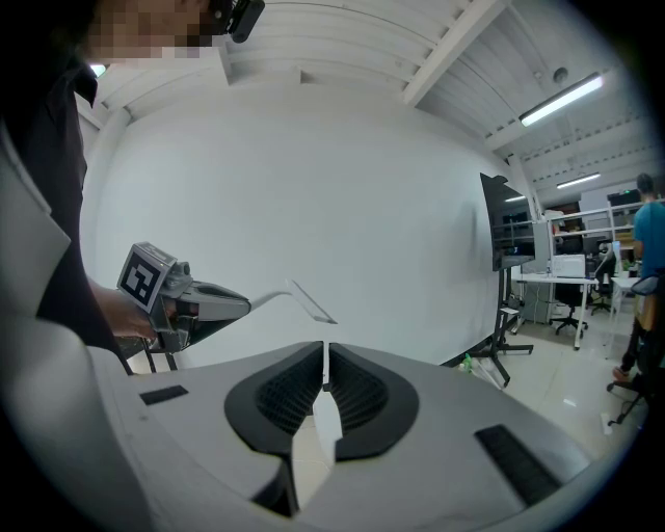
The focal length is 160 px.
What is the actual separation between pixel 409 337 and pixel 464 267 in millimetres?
812

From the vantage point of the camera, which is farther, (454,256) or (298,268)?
(454,256)

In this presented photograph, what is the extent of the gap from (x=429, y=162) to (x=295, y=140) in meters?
1.117

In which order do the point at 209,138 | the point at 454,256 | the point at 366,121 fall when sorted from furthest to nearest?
the point at 454,256, the point at 366,121, the point at 209,138

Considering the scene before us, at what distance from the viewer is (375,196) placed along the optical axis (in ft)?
3.233

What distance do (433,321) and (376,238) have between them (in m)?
0.822

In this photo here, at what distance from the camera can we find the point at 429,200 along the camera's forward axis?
1082 mm

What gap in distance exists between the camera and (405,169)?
103.9cm

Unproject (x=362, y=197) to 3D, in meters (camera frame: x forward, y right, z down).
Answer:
(0.967, 0.200, -0.435)

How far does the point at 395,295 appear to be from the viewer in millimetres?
1012

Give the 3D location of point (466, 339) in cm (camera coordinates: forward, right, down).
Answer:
(118.7, 133.5, 74.0)

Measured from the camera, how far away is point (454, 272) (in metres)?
1.132

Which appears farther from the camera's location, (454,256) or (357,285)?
(454,256)

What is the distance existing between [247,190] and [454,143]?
2069 millimetres

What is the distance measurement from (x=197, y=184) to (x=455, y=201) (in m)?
2.017

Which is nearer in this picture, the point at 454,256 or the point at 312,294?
the point at 312,294

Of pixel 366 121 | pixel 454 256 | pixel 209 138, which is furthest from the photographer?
pixel 454 256

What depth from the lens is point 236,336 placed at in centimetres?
81.5

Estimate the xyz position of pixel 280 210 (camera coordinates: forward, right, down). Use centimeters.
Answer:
(86.9, -30.0, -31.8)

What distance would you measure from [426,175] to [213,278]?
1.718m

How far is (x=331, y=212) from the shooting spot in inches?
36.59

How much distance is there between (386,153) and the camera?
100.6 centimetres

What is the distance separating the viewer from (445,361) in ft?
3.688
